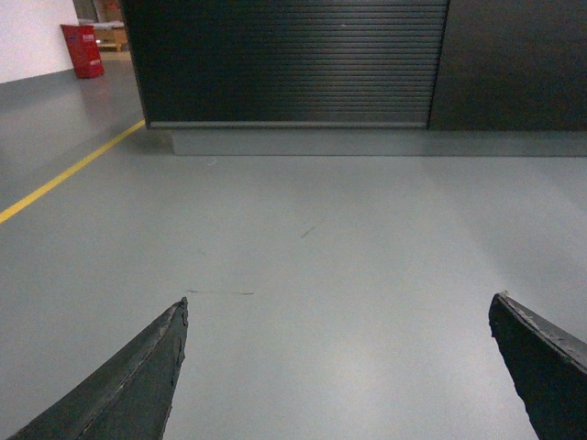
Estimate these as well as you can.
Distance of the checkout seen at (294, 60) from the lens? 154.0 centimeters
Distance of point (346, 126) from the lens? 166.6 centimeters
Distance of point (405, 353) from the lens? 80.2 centimeters
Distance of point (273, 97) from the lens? 161.7 centimeters
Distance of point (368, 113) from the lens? 163.3 centimeters
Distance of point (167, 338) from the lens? 8.7 centimeters
